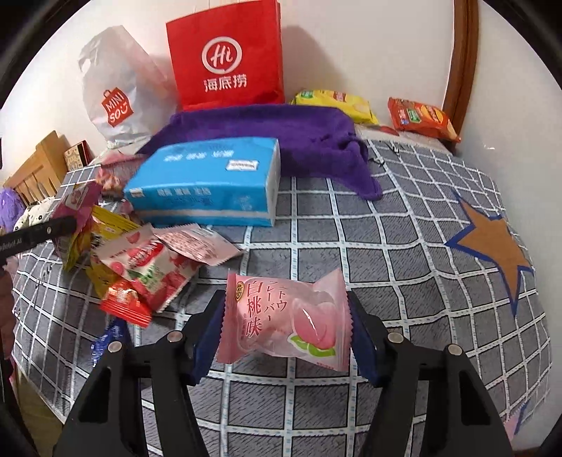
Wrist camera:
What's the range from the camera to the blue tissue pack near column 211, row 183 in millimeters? 167 millimeters
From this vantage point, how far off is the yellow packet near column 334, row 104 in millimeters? 376 millimeters
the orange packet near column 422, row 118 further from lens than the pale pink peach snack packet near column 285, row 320 yes
